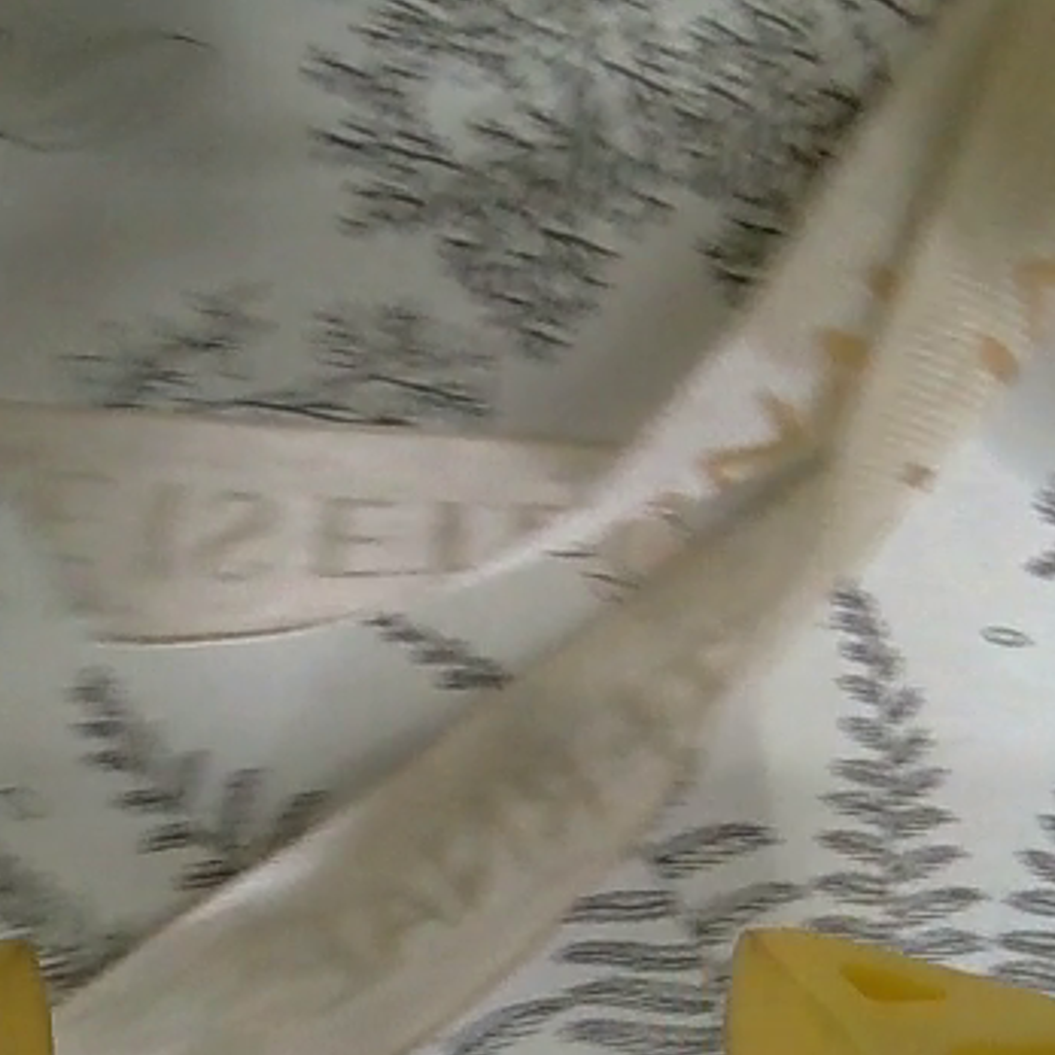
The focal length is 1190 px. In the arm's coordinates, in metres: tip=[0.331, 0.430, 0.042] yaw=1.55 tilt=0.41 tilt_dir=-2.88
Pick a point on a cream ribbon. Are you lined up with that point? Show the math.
Cream ribbon: at (582, 767)
Where the gripper would land: (418, 898)
Error right in the image ≈ 0.016 m
Error up in the image ≈ 0.013 m
Image right, in the arm's axes = (cos(yaw), sin(yaw)) = (cos(1.55), sin(1.55)) = (0.021, 1.000)
Image up, in the arm's axes = (-sin(yaw), cos(yaw)) = (-1.000, 0.021)
Move = error right × image right + error up × image up = 0.016 × (0.021, 1.000) + 0.013 × (-1.000, 0.021) = (-0.013, 0.016) m
New position = tip + move = (0.331, 0.430) + (-0.013, 0.016) = (0.318, 0.446) m
Length of the move = √((-0.013)² + 0.016²) = 0.021 m
Lined up (within 0.02 m)? 0.021 ≥ 0.02, so no
